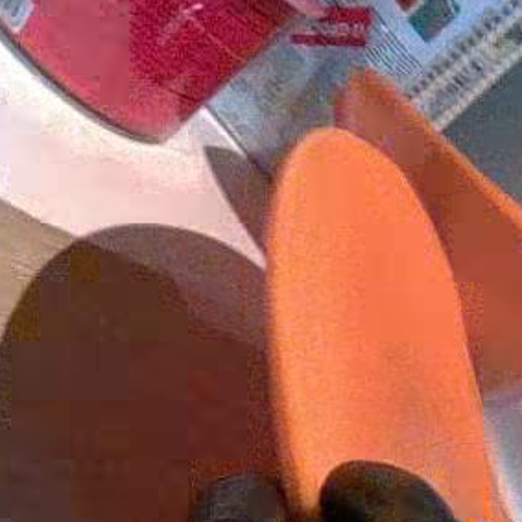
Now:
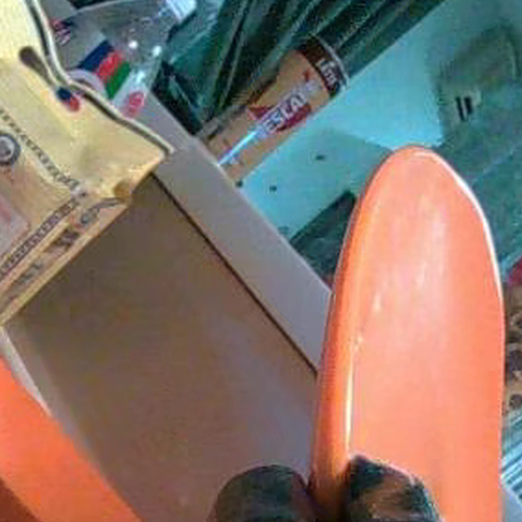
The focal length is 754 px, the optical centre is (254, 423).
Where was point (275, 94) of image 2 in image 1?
out of view
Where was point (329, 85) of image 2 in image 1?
out of view
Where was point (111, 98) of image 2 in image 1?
out of view
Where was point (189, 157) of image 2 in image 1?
out of view
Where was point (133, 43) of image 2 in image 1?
out of view
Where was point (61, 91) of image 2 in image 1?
out of view
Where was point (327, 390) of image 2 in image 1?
moved
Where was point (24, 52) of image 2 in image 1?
out of view
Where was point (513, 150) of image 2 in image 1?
out of view
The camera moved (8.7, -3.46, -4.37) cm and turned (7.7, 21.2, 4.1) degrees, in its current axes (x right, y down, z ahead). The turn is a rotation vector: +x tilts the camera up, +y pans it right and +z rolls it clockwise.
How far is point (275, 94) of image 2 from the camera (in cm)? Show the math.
Match in image 1: out of view, so can't triangulate
Depth ≈ 56.7 cm
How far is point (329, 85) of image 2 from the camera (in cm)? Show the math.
Match in image 1: out of view, so can't triangulate
Depth ≈ 57.5 cm
